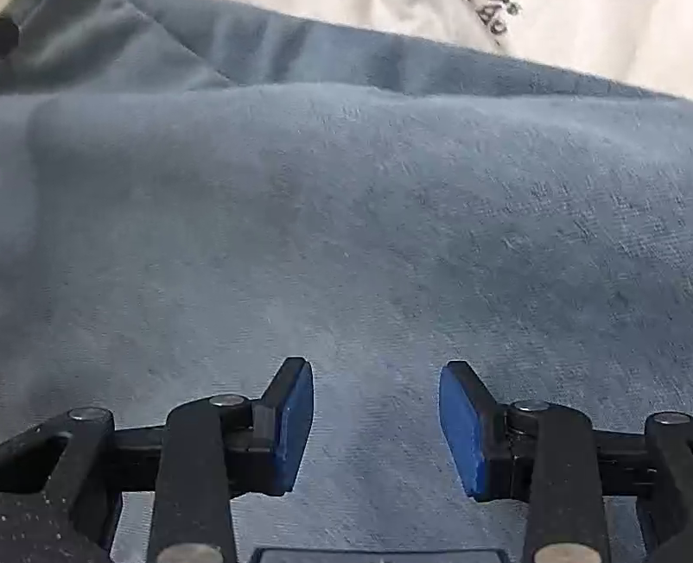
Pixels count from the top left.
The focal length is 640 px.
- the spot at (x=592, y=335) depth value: 16.1 centimetres.
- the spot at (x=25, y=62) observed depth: 29.0 centimetres.
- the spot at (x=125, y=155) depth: 24.9 centimetres.
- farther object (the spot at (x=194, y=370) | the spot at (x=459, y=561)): The spot at (x=194, y=370).
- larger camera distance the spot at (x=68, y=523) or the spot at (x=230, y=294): The spot at (x=230, y=294).
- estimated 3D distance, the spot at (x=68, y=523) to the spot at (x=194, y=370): 16.5 centimetres.
